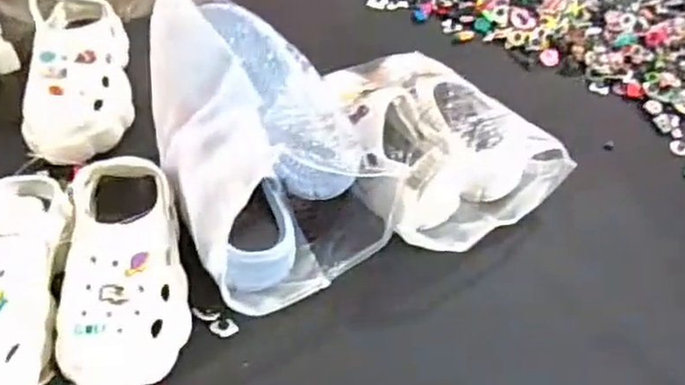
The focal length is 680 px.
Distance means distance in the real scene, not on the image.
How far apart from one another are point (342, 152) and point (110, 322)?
0.27 m

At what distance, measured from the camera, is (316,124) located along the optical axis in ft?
2.25

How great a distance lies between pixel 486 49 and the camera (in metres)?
1.05

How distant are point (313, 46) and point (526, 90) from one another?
336mm

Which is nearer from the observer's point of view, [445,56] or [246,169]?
[246,169]

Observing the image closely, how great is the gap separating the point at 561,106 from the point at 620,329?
338 millimetres

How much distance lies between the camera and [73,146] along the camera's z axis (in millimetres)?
848

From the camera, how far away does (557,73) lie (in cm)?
101.5

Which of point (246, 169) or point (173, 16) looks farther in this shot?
point (173, 16)

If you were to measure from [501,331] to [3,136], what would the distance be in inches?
26.87

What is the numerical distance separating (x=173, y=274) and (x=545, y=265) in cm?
45.8

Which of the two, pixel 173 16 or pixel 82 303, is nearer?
pixel 82 303

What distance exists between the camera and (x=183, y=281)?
28.05 inches

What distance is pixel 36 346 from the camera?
649 millimetres

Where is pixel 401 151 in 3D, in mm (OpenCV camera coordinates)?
(68, -46, 779)

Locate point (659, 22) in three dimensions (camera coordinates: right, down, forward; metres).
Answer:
(0.500, -0.266, 1.074)

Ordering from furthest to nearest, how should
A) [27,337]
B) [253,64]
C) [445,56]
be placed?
[445,56] > [253,64] > [27,337]

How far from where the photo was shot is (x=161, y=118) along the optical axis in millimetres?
806

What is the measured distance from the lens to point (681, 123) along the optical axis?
94.2 cm

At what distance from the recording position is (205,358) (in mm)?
706

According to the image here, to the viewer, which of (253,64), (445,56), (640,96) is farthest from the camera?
(445,56)

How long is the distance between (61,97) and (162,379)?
1.255 ft

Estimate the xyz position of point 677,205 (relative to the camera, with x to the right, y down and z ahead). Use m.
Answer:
(0.436, 0.018, 0.866)
